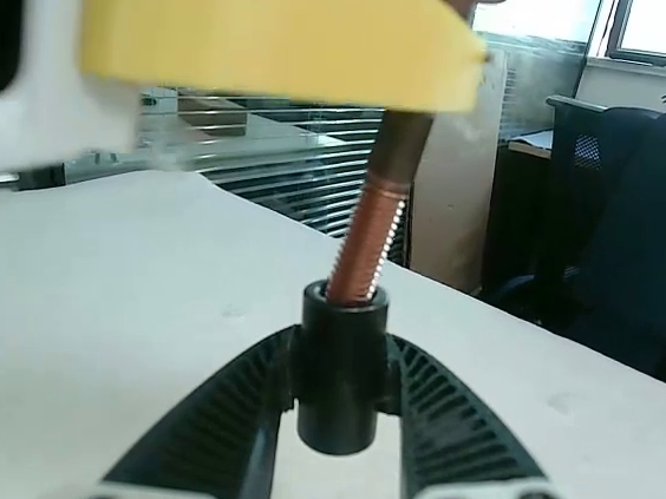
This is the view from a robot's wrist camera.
straight-line distance the spot at (612, 376) to the black sleeve near (344, 363) (millimetres): 390
the black sleeve near (344, 363) depth estimate (millimetres): 123
the spot at (372, 255) to the spot at (624, 452) dist (millimetres): 320
nearest pick (the spot at (372, 255), the spot at (445, 297)): spot at (372, 255)
real distance the spot at (445, 297) to the spot at (285, 31) (millimetres): 488
depth at the spot at (285, 31) (millimetres): 66
depth to the spot at (624, 452) (millimetres): 344
